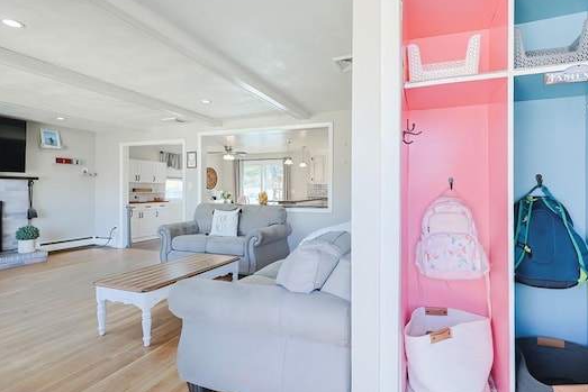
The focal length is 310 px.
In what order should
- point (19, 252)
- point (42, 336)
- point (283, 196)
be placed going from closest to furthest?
point (42, 336), point (19, 252), point (283, 196)

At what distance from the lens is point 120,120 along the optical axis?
216 inches

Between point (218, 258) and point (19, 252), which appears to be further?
point (19, 252)

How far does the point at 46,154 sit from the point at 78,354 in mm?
5118

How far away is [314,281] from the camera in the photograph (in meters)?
1.55

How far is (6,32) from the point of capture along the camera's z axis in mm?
2448

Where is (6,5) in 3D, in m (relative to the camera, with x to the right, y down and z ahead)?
(-1.88, -1.25, 2.07)

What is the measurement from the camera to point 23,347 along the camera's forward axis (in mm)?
2409

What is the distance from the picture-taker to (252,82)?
3.40 meters

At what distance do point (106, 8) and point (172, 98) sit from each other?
2.24 metres

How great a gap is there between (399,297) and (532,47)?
152cm

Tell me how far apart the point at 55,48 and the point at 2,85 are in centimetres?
163

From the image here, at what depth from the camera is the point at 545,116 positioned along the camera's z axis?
5.31ft

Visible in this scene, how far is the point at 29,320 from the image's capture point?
2.89 m

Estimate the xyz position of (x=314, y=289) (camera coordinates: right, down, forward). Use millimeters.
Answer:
(103, 461, 1561)

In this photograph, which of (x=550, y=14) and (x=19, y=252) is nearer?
(x=550, y=14)

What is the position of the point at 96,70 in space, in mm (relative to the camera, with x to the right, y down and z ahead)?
(-2017, -1293, 3227)

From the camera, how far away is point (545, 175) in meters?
1.62

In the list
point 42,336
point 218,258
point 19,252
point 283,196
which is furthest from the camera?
point 283,196

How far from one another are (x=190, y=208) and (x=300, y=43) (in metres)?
4.25

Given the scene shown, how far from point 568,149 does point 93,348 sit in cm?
330

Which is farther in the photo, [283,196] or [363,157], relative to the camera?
[283,196]

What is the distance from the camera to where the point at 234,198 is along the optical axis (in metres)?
10.4
